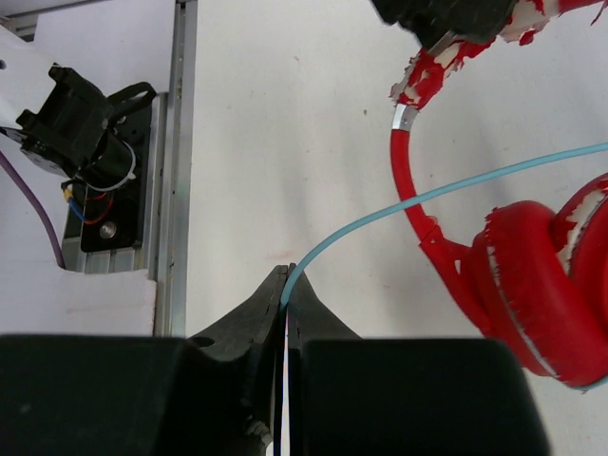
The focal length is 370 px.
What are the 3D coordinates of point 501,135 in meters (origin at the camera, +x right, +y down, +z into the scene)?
(0.207, -0.103, 0.388)

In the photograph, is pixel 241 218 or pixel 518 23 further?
pixel 241 218

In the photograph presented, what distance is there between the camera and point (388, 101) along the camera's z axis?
1.386 ft

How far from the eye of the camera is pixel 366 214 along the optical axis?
38.4 cm

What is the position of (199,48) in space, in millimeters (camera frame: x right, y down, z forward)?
(-140, -247, 495)

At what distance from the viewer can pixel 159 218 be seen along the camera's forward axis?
1.410 ft

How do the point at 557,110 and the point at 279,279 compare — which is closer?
the point at 279,279

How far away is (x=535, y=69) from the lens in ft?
1.333

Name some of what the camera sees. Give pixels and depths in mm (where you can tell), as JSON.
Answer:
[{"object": "cable", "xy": [446, 189]}, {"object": "headphones", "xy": [518, 280], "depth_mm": 161}]

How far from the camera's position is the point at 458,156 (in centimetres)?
38.8

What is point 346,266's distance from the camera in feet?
1.212

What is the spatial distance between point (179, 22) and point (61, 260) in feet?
1.207

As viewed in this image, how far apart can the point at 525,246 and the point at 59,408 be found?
17.6 centimetres

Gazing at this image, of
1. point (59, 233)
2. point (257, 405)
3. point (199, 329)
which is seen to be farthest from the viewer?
point (59, 233)

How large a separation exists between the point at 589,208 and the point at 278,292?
0.146 metres

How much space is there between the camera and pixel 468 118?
0.400 meters

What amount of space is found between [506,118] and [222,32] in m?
0.373

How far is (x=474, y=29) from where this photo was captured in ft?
0.561
